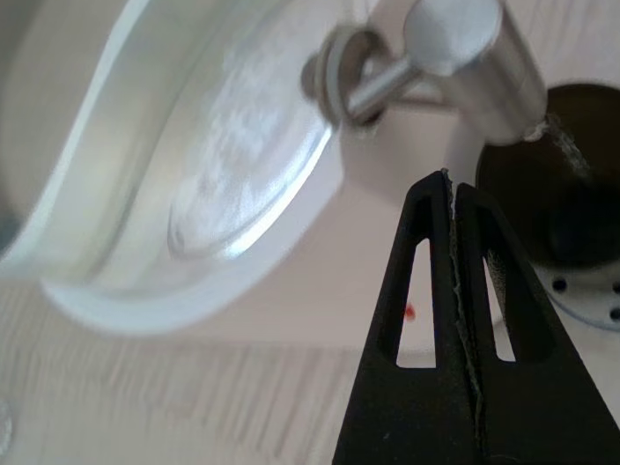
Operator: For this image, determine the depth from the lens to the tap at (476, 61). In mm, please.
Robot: 125 mm
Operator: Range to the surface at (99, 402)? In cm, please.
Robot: 58.1 cm
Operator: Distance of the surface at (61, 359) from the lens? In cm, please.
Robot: 63.1 cm
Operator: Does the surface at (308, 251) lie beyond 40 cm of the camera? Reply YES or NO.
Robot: NO
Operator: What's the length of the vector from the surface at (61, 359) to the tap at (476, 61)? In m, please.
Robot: 0.606 m
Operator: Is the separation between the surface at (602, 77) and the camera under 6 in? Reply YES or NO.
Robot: NO
